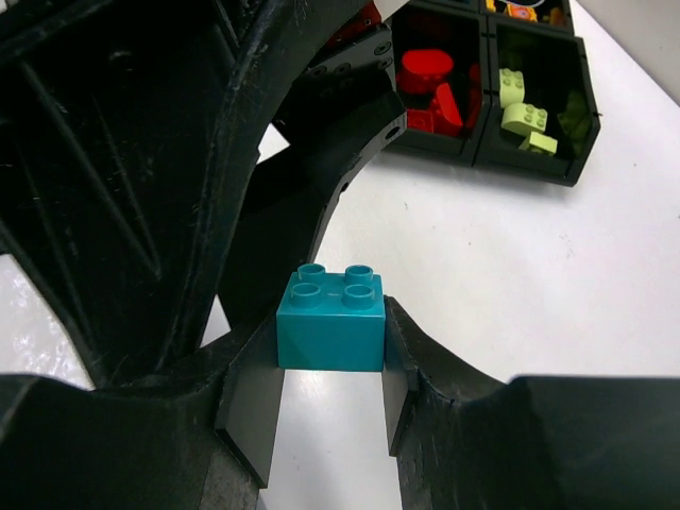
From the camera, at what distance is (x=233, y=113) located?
82 millimetres

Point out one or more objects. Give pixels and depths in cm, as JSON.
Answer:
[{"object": "teal blue lego", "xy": [330, 324], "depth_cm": 11.9}]

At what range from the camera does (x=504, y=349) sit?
394 mm

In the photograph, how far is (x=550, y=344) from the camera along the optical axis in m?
0.403

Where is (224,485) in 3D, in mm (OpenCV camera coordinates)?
(-23, 42, 75)

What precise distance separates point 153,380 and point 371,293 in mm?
65

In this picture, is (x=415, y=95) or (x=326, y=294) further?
(x=415, y=95)

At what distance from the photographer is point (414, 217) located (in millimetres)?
442

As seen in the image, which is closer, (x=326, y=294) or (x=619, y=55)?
(x=326, y=294)

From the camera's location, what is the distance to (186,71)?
91 mm

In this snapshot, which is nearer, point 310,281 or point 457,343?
point 310,281

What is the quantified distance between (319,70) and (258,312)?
3.20 inches

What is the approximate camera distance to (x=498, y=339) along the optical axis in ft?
1.305

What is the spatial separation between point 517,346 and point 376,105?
12.32 inches

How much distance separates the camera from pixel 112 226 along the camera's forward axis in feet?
0.301

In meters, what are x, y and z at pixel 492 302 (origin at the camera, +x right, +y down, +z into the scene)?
(0.142, 0.050, 0.414)

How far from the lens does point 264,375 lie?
0.343 ft
